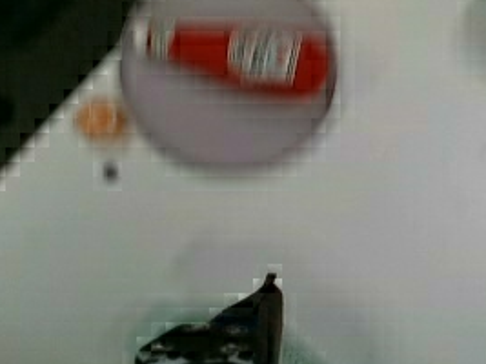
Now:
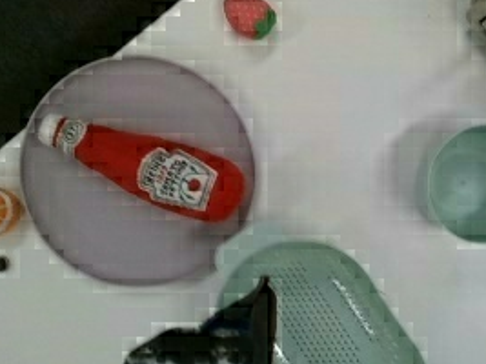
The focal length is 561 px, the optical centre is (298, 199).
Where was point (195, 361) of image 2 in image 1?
on the gripper
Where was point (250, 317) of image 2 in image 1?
on the gripper
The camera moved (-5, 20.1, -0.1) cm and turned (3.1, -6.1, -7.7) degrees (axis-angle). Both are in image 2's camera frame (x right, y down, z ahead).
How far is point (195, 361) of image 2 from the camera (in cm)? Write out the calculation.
In image 1: it moves with the camera, so can't triangulate
Depth ≈ 10.9 cm
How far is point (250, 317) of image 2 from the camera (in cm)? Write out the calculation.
In image 1: it moves with the camera, so can't triangulate
Depth ≈ 12.9 cm
